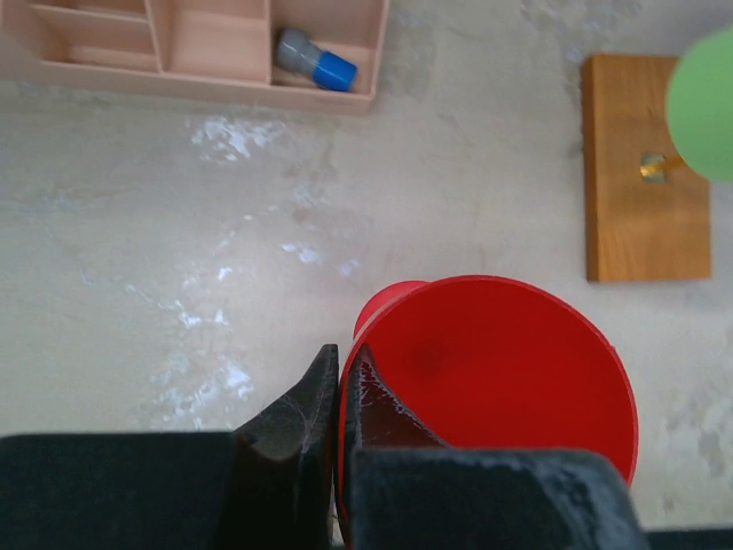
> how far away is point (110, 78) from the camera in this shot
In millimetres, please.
338
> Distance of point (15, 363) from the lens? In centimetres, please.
35.6
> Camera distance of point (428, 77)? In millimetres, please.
402
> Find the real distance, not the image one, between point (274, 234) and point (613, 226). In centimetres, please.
30.8
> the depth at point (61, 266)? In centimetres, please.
35.9
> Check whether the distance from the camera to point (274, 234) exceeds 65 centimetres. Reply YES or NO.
NO
